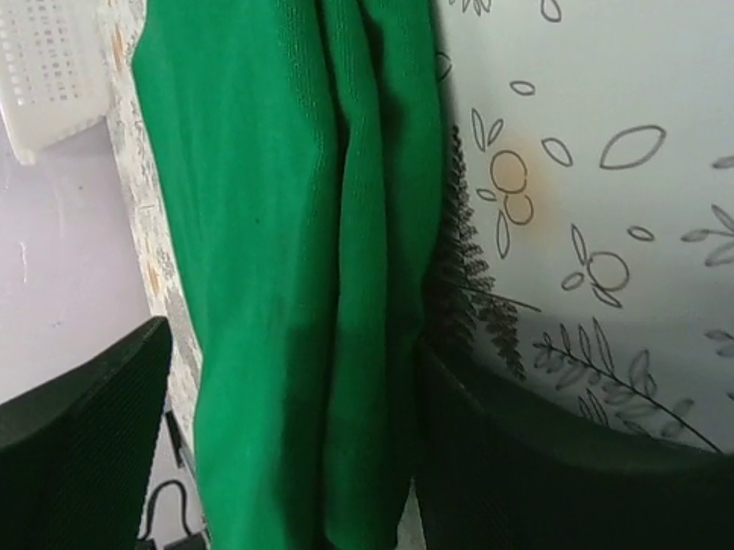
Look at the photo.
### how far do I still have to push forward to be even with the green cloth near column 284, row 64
1.9 centimetres

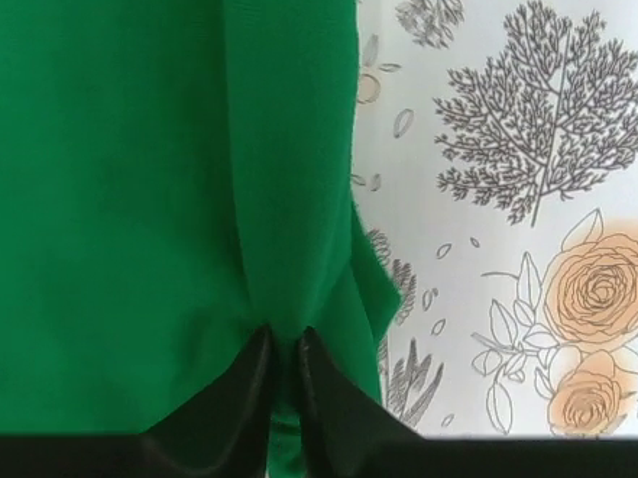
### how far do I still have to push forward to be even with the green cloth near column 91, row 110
4.1 centimetres

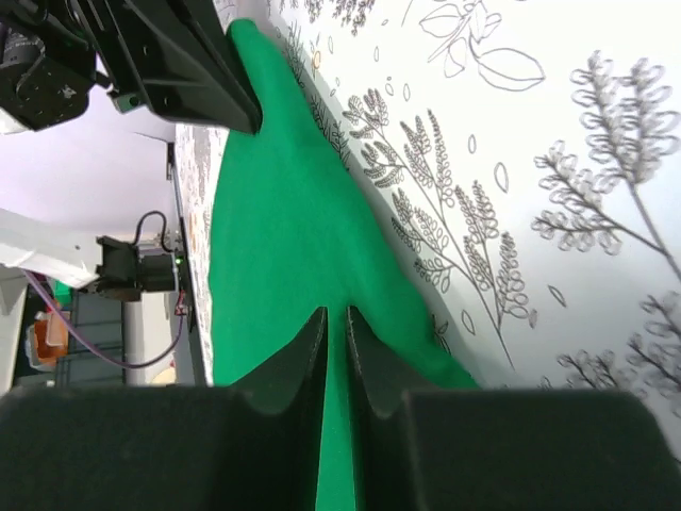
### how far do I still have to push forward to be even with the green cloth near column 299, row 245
4.0 centimetres

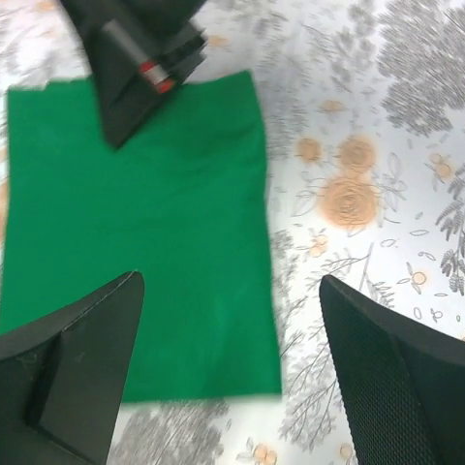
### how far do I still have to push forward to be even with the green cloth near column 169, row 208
12.6 centimetres

